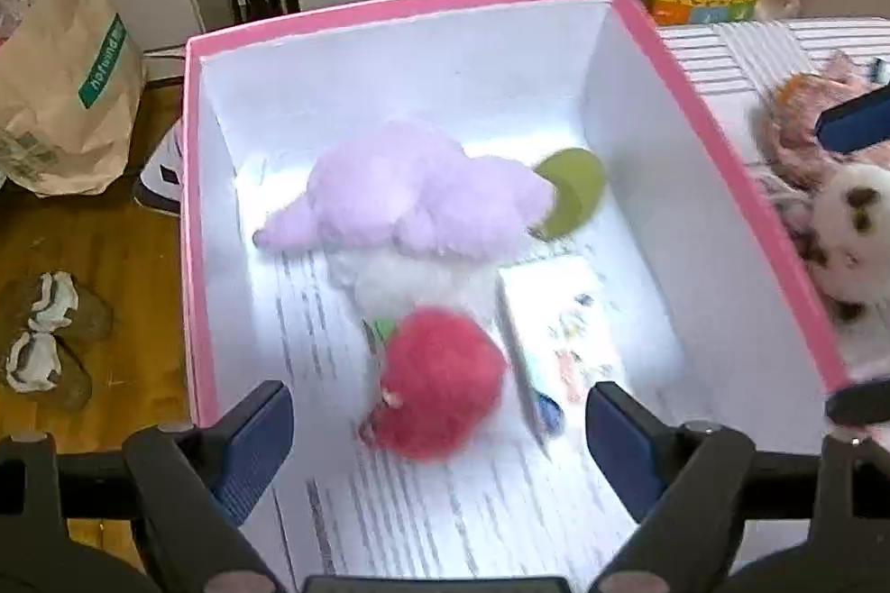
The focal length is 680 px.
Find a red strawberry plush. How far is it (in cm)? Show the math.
Pixel: (439, 396)
Endpoints: (416, 461), (462, 312)
Apparent size = √((462 − 416)² + (461 − 312)²) = 156 px
Actual size ≈ 6.3 cm
Distance = focal length × actual size ÷ apparent size = 680 × 6.3 ÷ 156 = 27.5 cm
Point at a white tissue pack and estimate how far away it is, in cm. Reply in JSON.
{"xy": [561, 338], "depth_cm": 28.3}
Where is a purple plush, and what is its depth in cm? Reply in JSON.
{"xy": [408, 195], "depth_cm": 25.6}
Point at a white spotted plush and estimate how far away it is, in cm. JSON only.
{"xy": [867, 241], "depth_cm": 27.4}
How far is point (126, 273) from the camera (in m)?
1.062
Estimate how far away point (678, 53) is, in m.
0.417
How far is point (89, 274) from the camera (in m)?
1.059
